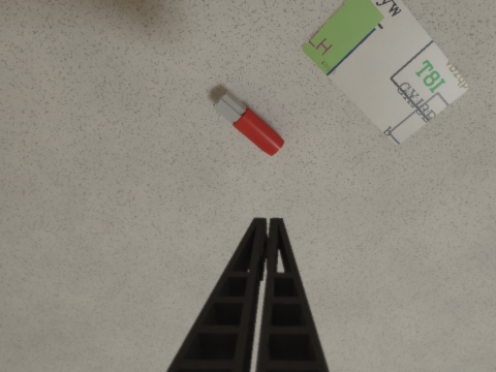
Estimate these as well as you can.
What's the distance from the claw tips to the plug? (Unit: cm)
Approx. 11.1cm
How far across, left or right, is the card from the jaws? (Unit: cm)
5.8cm right
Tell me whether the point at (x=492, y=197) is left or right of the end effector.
Right
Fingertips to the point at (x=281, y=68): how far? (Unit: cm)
Approx. 12.2cm
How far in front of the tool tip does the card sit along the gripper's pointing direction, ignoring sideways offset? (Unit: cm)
Approx. 12.0cm
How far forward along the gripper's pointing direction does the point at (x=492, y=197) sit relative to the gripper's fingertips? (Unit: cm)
Approx. 12.1cm
